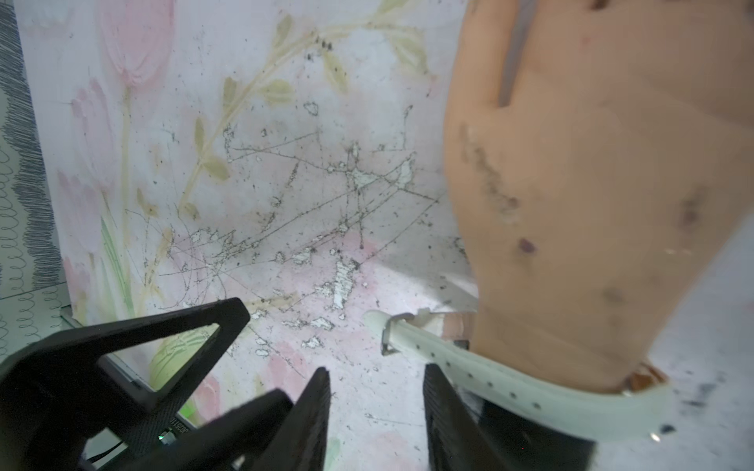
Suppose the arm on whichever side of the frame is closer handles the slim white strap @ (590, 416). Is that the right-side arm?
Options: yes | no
yes
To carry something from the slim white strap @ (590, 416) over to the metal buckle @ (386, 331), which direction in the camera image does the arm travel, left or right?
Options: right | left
left
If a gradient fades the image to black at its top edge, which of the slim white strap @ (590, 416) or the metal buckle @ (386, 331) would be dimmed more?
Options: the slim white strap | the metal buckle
the metal buckle
